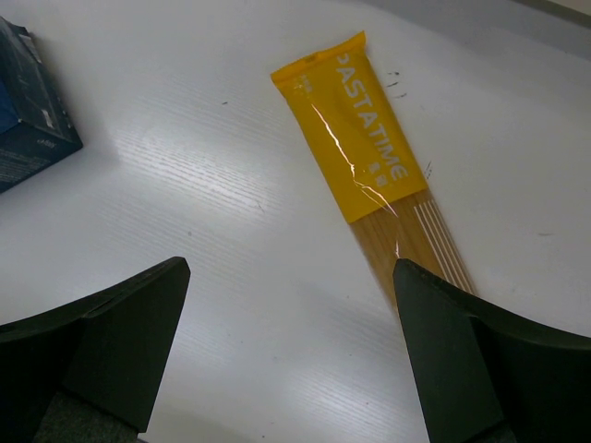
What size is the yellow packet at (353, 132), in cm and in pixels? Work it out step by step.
Actual span ≈ 15.3 cm
Opposite edges: (316, 52), (386, 204)
Span in the image = √((386 - 316)² + (204 - 52)²) = 167 px
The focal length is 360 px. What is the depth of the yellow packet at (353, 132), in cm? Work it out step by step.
Distance = focal length · actual span / span in the image = 360 · 15.3 / 167 = 33.0 cm
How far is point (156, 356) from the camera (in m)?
0.119
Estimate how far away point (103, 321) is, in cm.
8.8
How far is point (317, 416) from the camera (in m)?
0.330
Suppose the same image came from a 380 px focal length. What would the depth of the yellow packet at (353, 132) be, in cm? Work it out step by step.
Distance = focal length · actual span / span in the image = 380 · 15.3 / 167 = 34.8 cm
